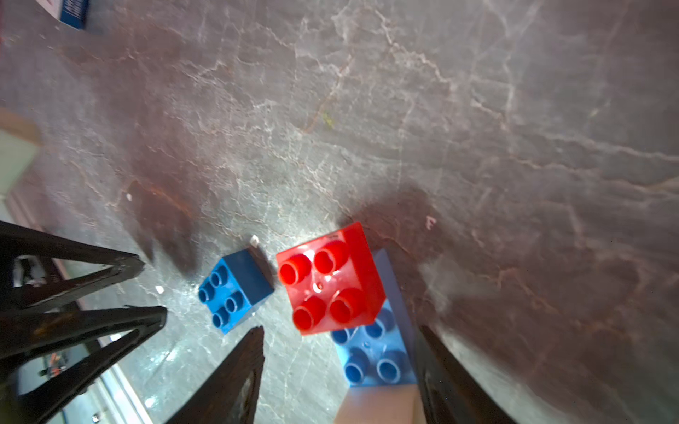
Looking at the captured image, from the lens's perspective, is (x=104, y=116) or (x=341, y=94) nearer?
(x=341, y=94)

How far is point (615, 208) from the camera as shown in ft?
0.26

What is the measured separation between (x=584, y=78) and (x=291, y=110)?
11.9 centimetres

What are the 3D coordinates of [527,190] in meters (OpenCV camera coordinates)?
(0.073, -0.006, 0.090)

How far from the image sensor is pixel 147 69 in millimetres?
181

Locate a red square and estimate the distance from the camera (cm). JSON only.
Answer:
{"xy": [330, 279], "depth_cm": 9.2}

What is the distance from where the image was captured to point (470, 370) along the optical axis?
0.340ft

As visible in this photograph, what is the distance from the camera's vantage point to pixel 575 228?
8.5 cm

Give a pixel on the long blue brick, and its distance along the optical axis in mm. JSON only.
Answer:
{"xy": [375, 352], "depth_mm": 102}

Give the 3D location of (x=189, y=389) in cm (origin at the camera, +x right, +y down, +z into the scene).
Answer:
(-11.9, 13.7, 19.3)

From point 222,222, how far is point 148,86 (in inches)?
4.69

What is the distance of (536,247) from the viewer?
0.296ft

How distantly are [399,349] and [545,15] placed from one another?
12.7 cm

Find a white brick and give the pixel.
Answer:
[378, 405]

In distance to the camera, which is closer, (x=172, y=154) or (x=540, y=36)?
(x=540, y=36)

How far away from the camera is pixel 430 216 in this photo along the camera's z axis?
105 millimetres

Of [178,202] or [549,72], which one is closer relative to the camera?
[549,72]

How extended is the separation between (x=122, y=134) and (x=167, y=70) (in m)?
0.08

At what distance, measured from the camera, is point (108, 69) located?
0.669 ft

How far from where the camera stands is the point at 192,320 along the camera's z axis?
0.602ft
